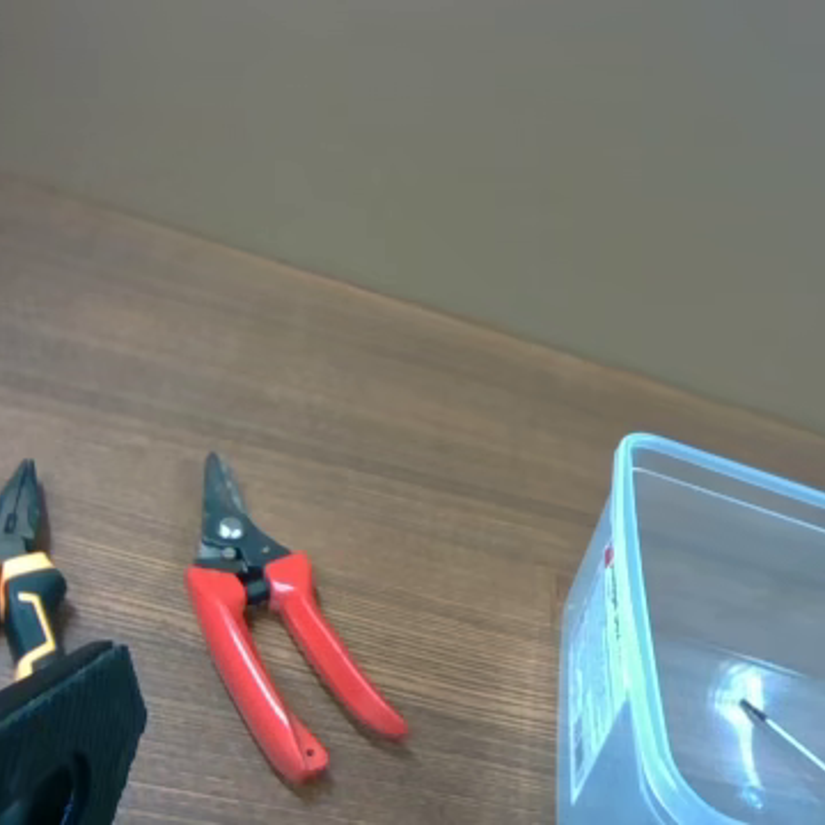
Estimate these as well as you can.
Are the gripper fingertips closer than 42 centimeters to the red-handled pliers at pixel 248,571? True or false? true
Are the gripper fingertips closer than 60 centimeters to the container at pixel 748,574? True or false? true
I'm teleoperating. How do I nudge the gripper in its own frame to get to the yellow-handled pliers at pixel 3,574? left by 17.4 centimeters, down by 9.3 centimeters, forward by 13.8 centimeters
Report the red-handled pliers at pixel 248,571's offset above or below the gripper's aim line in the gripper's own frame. down by 12.2 centimeters
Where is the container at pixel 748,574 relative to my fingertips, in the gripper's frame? right by 11.8 centimeters, down by 14.8 centimeters, forward by 21.0 centimeters
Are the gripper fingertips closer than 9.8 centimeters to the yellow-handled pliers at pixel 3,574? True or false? false
